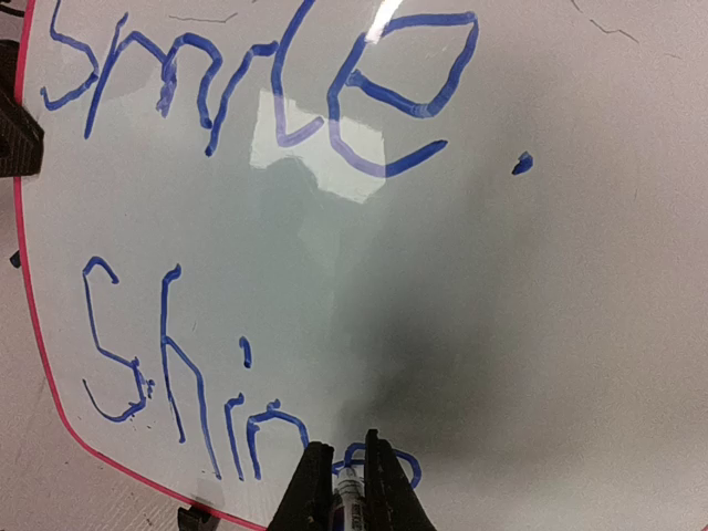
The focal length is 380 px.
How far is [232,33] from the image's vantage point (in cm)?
9.7

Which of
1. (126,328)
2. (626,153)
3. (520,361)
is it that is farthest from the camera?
(126,328)

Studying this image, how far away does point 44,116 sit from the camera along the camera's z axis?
117 millimetres

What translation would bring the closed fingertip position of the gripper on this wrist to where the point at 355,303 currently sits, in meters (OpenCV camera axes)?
(0.001, -0.040, 0.024)

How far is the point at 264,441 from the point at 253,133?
121 mm

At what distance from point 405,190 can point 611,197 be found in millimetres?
62

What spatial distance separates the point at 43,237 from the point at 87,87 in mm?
73

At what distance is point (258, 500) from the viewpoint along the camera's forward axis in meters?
0.16

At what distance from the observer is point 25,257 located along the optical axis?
5.67 inches

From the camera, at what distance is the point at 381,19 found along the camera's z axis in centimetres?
8.9

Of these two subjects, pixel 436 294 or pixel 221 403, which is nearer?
pixel 436 294

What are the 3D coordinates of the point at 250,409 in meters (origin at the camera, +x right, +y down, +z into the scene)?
(-0.038, 0.057, 0.142)

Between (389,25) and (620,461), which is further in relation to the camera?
(620,461)

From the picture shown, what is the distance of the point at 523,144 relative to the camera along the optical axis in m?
0.09

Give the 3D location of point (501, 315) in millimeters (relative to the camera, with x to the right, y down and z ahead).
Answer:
(48, 15, 110)

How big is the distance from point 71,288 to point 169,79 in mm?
105

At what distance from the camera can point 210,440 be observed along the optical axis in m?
0.15

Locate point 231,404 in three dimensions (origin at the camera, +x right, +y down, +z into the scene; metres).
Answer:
(-0.046, 0.056, 0.143)

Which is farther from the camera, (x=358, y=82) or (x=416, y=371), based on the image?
(x=416, y=371)

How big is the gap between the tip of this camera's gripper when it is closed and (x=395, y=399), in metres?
0.04

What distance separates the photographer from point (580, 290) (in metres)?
0.10

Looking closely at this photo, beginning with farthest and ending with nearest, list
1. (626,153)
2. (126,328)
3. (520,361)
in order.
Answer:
(126,328) → (520,361) → (626,153)

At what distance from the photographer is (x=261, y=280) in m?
0.12

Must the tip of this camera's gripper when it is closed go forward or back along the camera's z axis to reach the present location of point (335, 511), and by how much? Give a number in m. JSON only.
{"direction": "back", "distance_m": 0.018}

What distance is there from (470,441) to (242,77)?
14.7 cm

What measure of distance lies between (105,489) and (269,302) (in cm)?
20.0

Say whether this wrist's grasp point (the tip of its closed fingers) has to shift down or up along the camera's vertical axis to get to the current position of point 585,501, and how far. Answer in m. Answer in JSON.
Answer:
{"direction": "down", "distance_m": 0.058}
